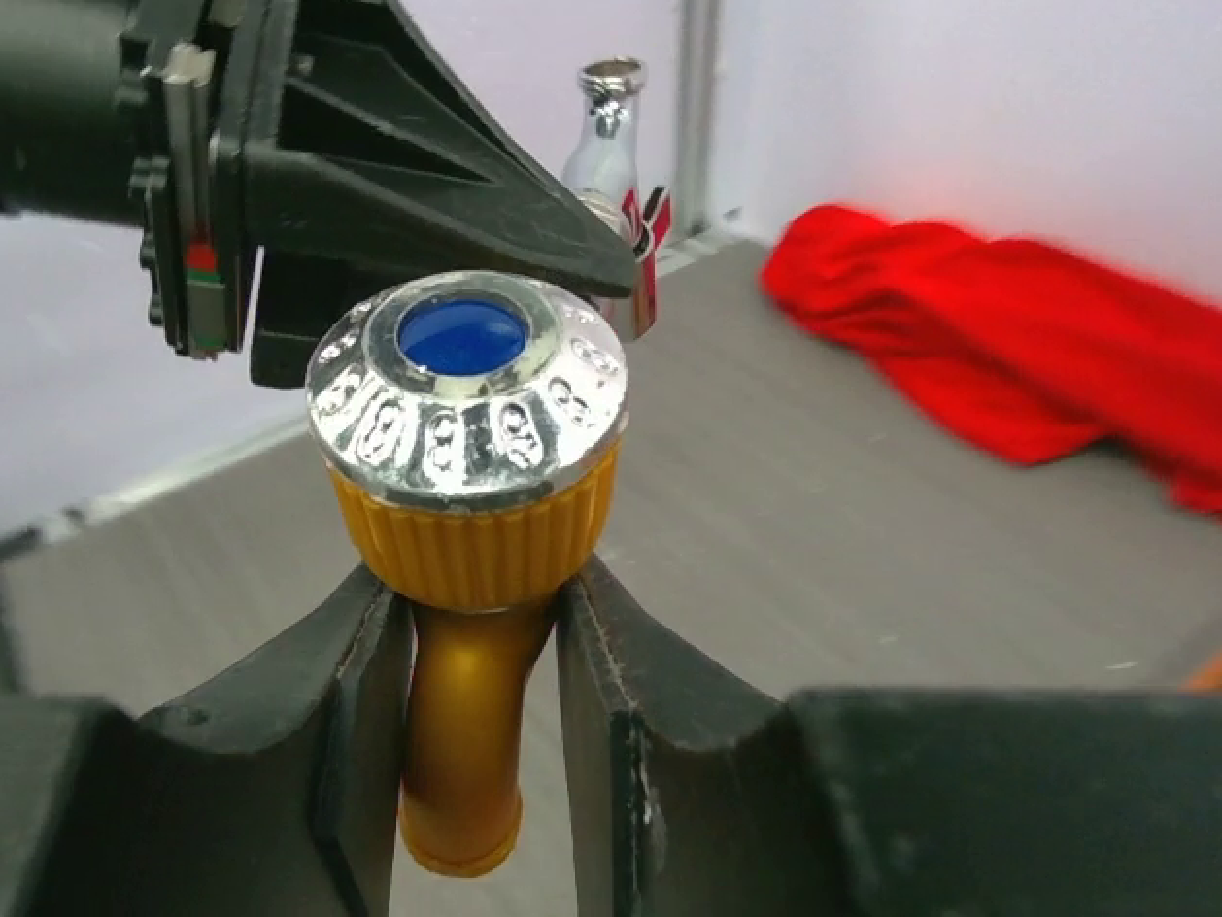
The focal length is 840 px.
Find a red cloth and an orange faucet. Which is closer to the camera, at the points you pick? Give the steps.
Red cloth: at (1046, 354), depth ≈ 53.1 cm
Orange faucet: at (469, 548), depth ≈ 10.0 cm
Compare the depths: 10.0 < 53.1
Closer to the camera: orange faucet
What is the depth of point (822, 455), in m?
0.568
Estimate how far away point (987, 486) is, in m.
0.531
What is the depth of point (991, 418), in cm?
55.7
